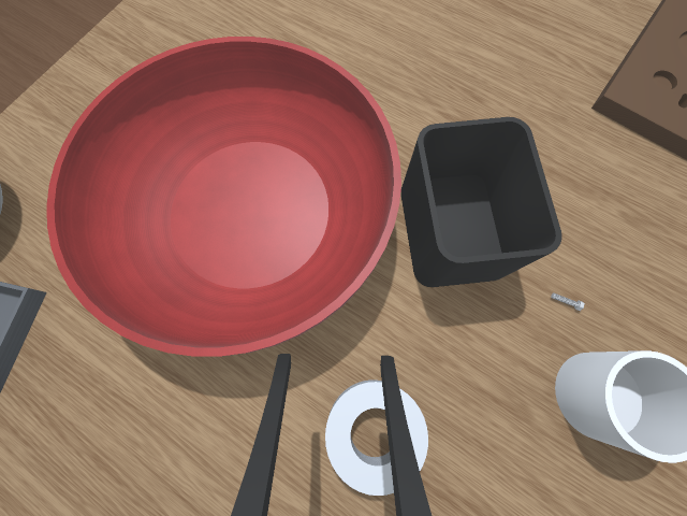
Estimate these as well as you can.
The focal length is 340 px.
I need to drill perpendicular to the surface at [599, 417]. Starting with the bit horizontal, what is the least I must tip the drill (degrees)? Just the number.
0

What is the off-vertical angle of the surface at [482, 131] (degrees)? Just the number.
0

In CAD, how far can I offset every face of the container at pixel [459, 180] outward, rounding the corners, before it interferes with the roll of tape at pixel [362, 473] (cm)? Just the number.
7

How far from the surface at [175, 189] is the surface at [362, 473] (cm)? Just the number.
24

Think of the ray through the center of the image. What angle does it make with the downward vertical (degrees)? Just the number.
16

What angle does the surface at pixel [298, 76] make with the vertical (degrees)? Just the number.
20

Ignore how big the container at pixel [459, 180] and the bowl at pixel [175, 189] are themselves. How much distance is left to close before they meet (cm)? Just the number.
1

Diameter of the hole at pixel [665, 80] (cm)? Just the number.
2

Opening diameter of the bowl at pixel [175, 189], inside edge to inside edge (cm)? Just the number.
21

